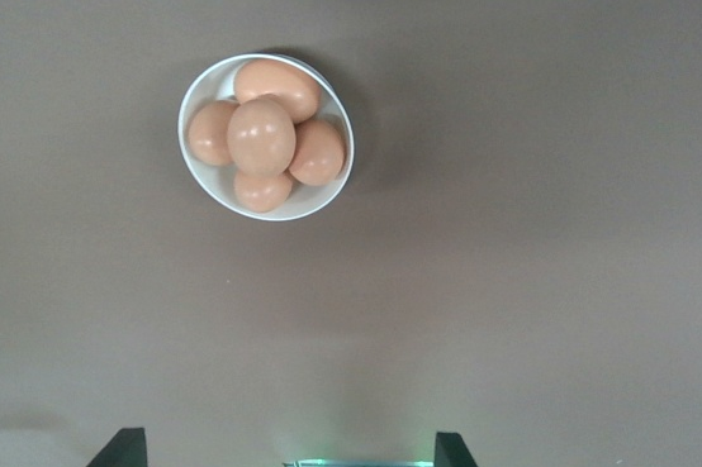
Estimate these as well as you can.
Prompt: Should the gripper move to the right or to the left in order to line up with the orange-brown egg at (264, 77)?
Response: left

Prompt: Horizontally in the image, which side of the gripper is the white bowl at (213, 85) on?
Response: left

